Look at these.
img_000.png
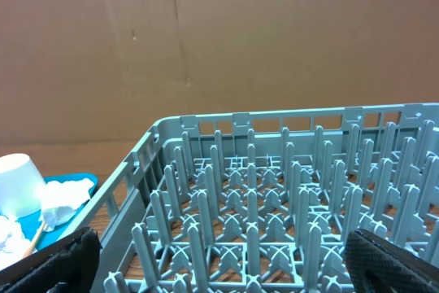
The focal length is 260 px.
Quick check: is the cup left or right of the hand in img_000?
left

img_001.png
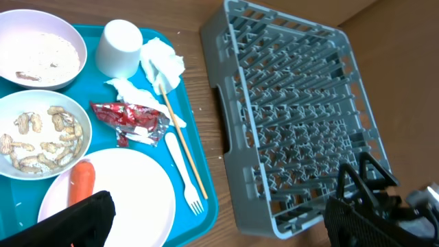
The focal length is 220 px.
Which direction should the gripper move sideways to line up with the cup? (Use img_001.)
left

